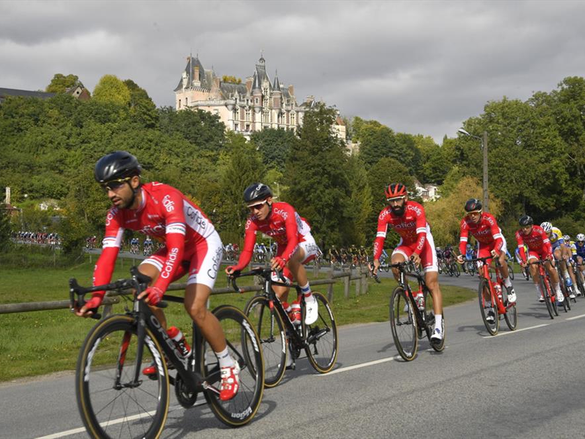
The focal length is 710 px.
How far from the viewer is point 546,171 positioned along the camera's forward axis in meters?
78.6

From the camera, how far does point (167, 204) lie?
525cm

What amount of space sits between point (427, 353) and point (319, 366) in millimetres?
2228

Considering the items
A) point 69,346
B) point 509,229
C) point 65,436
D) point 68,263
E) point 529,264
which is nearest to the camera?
point 65,436

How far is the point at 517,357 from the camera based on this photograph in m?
9.39

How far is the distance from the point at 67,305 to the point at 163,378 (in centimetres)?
665

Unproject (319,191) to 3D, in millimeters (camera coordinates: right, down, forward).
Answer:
(2445, -2535, 64923)

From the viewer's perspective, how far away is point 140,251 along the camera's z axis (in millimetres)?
72978

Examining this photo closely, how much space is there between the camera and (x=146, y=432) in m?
4.73

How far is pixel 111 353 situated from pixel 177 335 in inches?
23.4

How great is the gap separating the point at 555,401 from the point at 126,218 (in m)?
4.36

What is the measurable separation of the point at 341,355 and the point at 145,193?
17.9 ft

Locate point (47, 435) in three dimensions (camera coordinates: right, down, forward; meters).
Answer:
(-1.95, 1.72, 5.68)

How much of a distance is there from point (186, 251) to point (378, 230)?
14.7 feet

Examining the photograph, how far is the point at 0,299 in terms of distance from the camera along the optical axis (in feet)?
83.1

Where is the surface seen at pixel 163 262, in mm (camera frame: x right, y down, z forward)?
(-1045, 348, 5761)

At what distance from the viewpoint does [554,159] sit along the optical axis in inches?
3130

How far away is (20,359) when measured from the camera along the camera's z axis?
11067mm

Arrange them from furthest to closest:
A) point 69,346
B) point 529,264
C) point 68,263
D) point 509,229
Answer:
point 509,229
point 68,263
point 529,264
point 69,346

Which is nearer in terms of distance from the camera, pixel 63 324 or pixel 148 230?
pixel 148 230

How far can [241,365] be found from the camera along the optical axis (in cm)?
603

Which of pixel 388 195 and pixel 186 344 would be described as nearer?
pixel 186 344

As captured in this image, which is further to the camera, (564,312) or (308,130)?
(308,130)
